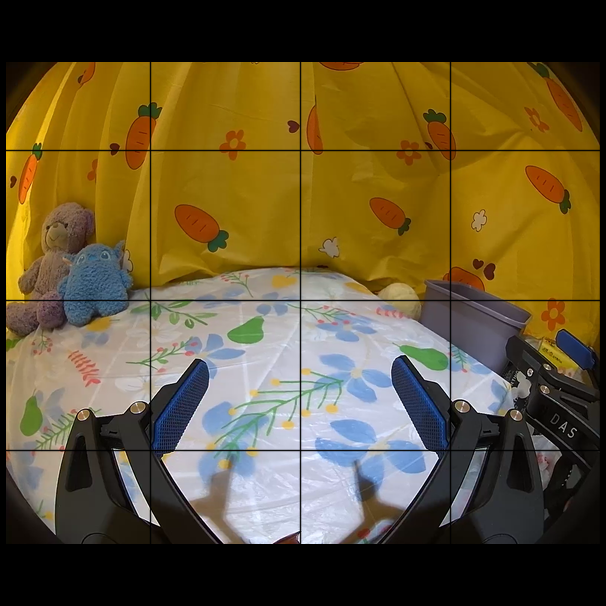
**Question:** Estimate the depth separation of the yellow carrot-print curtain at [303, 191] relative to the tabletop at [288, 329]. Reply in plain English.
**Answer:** How much farther the yellow carrot-print curtain at [303, 191] is than the tabletop at [288, 329] from the camera: 10.0cm.

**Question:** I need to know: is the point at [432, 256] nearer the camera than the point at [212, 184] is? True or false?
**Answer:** False.

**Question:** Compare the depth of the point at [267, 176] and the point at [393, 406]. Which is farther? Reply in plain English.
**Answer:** From the camera's viewpoint, the farther of the point at [267, 176] and the point at [393, 406] is the point at [267, 176].

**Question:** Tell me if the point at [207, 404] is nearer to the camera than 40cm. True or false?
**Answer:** True.

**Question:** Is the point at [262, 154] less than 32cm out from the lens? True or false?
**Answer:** False.

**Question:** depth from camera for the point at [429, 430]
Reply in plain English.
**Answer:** The camera sees the point at [429, 430] at a depth of 6.5cm.

